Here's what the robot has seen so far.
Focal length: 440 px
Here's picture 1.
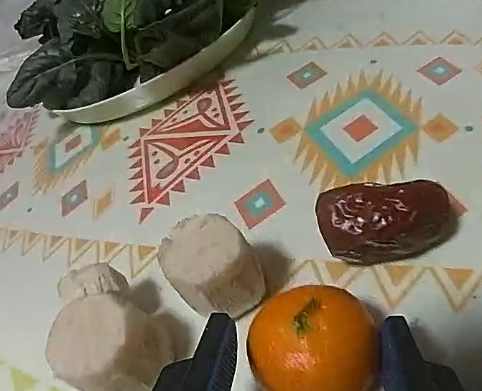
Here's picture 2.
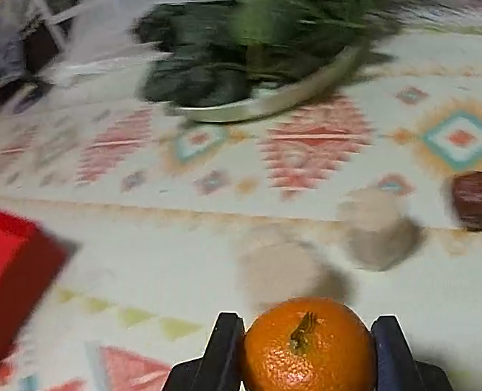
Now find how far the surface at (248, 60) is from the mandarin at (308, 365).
257 millimetres

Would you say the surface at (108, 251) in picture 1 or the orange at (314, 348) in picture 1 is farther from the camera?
the surface at (108, 251) in picture 1

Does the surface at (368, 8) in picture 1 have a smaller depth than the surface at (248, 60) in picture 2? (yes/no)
yes

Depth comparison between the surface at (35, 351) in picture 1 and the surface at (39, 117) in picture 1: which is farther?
the surface at (39, 117) in picture 1

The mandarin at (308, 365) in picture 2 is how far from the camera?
98 millimetres

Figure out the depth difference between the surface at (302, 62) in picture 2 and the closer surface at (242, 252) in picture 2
51 millimetres

